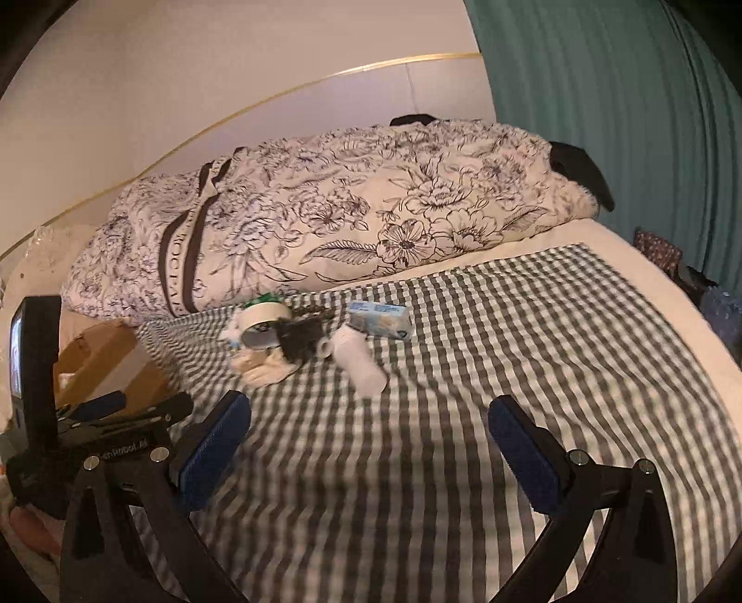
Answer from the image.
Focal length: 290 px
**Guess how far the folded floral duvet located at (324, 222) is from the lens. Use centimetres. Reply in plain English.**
From where the picture was taken, the folded floral duvet located at (324, 222) is about 49.3cm away.

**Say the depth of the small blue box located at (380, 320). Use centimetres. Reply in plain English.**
The small blue box located at (380, 320) lies at roughly 33.3cm from the camera.

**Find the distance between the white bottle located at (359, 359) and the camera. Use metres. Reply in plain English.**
The estimated depth of the white bottle located at (359, 359) from the camera is 0.298m.

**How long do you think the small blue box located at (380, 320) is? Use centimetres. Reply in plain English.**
The object referred to as the small blue box located at (380, 320) is roughly 7.8cm long.

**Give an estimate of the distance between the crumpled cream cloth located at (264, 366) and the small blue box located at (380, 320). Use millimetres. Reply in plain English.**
The estimated distance from the small blue box located at (380, 320) to the crumpled cream cloth located at (264, 366) is 156mm.

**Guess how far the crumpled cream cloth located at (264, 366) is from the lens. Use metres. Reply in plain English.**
The crumpled cream cloth located at (264, 366) sits 0.338m from the camera.

